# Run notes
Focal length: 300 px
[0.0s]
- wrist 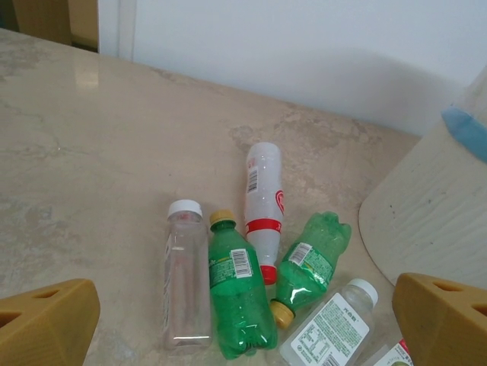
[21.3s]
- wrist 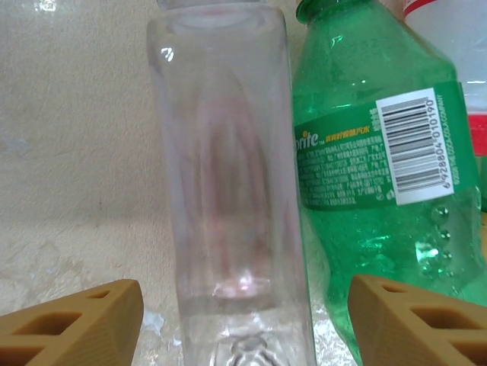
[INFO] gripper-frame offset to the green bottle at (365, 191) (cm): right 3.7, up 3.0 and forward 1.0
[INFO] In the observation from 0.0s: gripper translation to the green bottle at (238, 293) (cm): left 0.5, down 16.2 and forward 15.1
